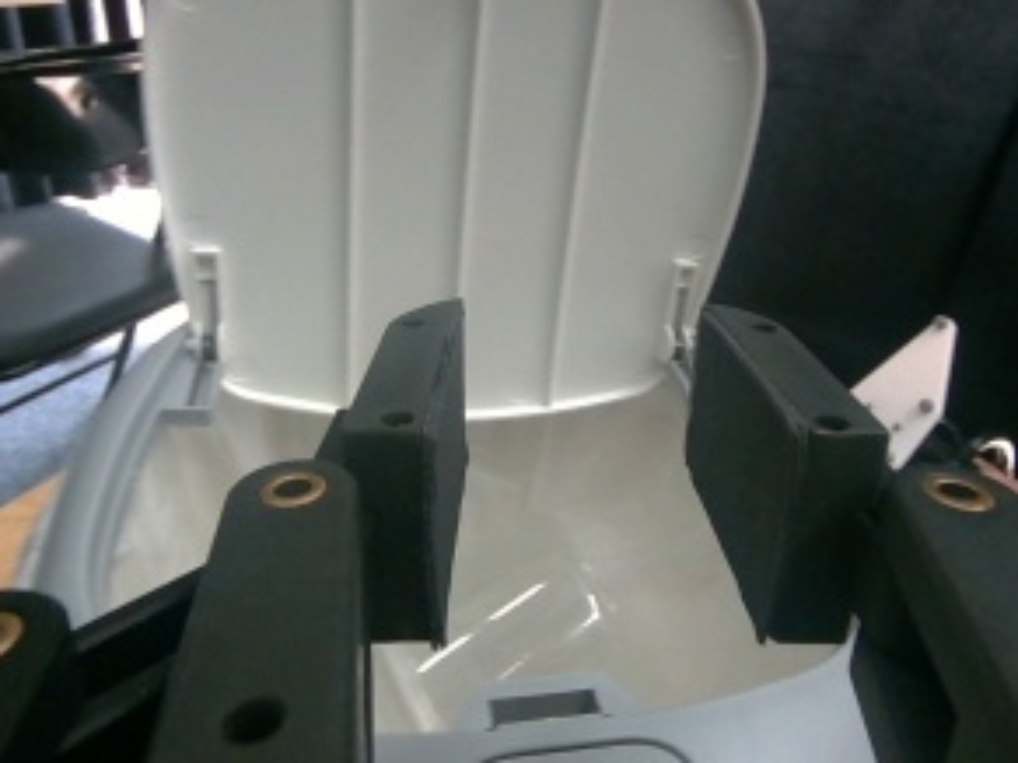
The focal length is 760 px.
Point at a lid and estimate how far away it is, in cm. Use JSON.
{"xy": [456, 96], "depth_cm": 20.8}
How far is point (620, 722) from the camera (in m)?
0.129
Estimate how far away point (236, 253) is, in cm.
21.3
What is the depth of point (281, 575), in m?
0.060
